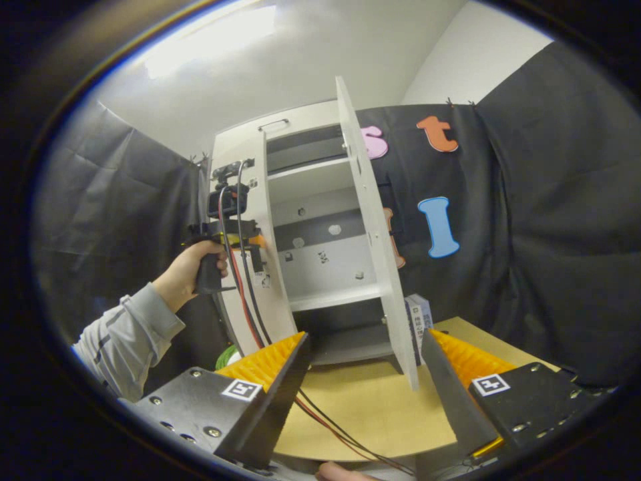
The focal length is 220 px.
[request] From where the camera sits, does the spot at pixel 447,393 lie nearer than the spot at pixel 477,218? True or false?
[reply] true
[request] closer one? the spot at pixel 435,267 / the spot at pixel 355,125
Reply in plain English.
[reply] Closer: the spot at pixel 355,125
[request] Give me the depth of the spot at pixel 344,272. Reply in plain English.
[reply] It's about 82.6 cm away.
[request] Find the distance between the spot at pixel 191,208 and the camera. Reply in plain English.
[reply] Looks like 101.6 cm.
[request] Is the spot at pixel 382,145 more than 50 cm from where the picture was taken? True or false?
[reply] true
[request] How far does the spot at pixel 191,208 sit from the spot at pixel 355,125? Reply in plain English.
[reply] Best guess: 103.6 cm.
